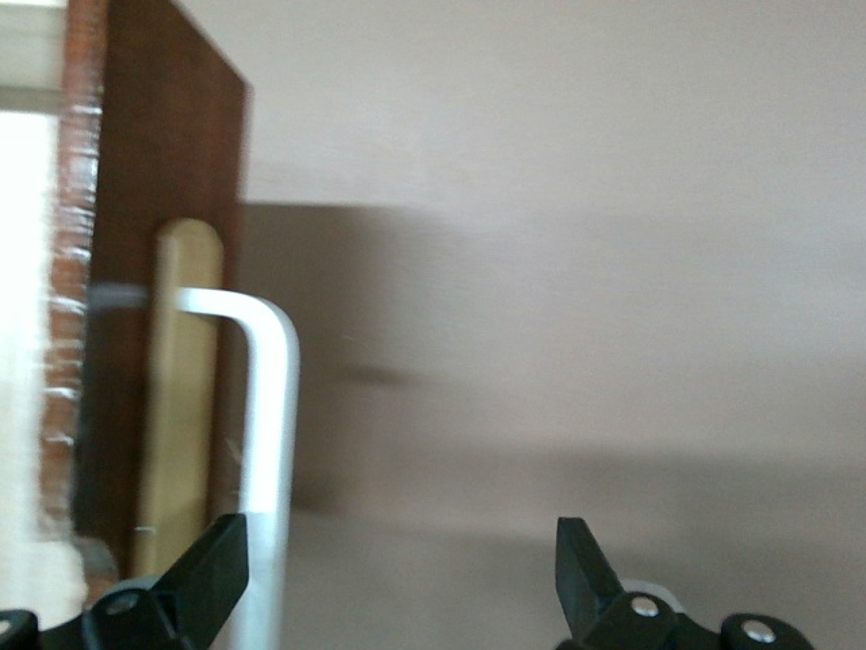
**Question:** By how much, and which way, is the white handle located at x=264, y=434 off to the side of the gripper in metres?
**Answer:** left by 0.039 m

**Question:** camera view, up or down, to get the fingers pointed at the white handle located at x=264, y=434
**Answer:** up

**Question:** From this vantage point, how far off is the white handle located at x=264, y=434 in metres?
**Answer:** about 0.150 m

